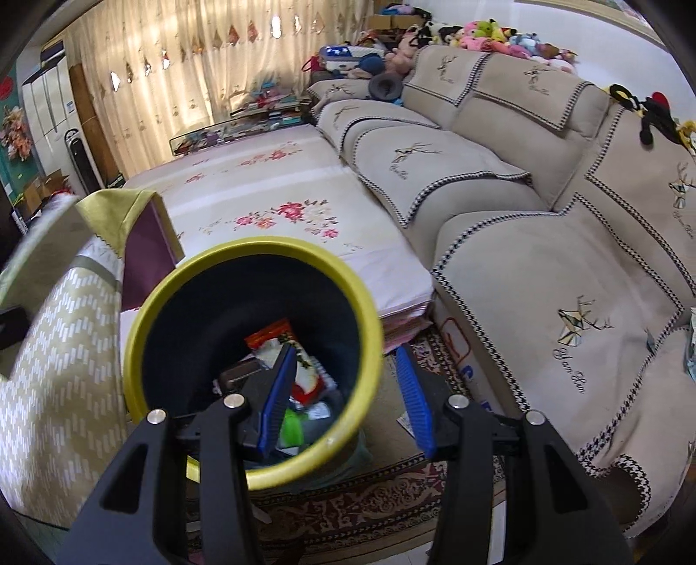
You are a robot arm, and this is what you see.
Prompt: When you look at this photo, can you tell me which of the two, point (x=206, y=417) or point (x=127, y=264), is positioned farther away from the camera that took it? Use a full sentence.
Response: Measured from the camera, the farther of point (x=206, y=417) and point (x=127, y=264) is point (x=127, y=264).

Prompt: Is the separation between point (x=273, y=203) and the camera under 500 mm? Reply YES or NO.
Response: NO

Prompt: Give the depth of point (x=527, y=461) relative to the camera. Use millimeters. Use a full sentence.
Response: Seen from the camera, point (x=527, y=461) lies at a depth of 48 mm.

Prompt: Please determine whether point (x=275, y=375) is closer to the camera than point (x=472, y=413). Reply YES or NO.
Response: NO

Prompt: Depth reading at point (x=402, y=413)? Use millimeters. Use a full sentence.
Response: As far as I can tell, point (x=402, y=413) is 749 mm from the camera.

